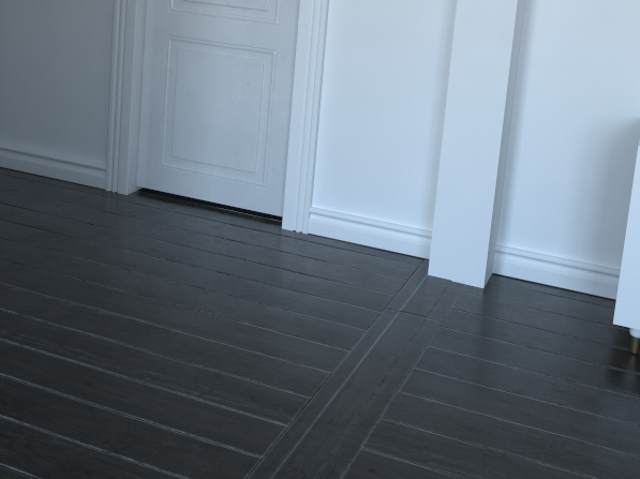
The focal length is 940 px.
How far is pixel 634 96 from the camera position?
3.56 meters

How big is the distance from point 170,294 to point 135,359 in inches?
19.8

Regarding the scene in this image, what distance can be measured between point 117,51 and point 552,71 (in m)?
1.96

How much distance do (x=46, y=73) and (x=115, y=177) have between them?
24.3 inches

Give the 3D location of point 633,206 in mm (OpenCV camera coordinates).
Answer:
(1015, -112, 3129)

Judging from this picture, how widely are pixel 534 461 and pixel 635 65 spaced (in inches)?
63.1

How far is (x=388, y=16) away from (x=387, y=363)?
1461mm

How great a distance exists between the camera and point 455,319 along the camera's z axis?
3.49 metres

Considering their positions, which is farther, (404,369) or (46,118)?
(46,118)

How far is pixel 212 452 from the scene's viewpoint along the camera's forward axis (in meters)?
2.57

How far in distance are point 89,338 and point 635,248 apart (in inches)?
70.3

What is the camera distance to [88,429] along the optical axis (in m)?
2.61

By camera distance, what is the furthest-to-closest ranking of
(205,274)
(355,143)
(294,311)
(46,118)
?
(46,118)
(355,143)
(205,274)
(294,311)

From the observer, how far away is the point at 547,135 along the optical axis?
3713 mm

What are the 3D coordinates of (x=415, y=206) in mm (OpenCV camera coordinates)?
(398, -141, 3998)

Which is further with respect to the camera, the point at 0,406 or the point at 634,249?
the point at 634,249

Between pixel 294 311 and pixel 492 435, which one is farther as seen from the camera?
pixel 294 311

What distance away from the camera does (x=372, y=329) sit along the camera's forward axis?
334 centimetres

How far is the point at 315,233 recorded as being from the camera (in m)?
4.18

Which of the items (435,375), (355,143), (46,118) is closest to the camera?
(435,375)

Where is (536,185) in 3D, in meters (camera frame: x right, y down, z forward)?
(0.86, -0.21, 3.79)

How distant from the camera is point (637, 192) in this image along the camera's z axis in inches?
122

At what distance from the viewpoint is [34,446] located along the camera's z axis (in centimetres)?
251
